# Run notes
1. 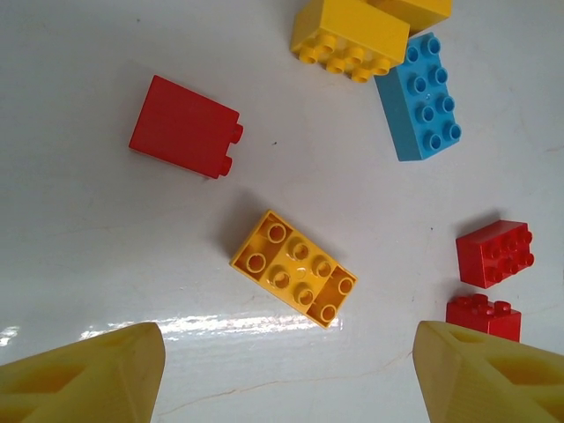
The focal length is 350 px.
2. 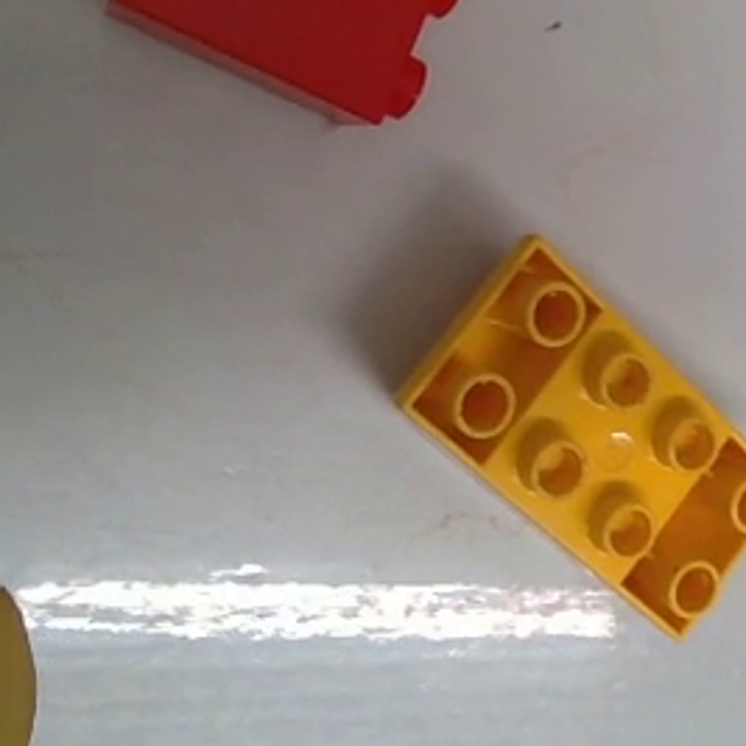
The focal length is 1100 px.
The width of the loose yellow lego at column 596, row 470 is 3.1 centimeters.
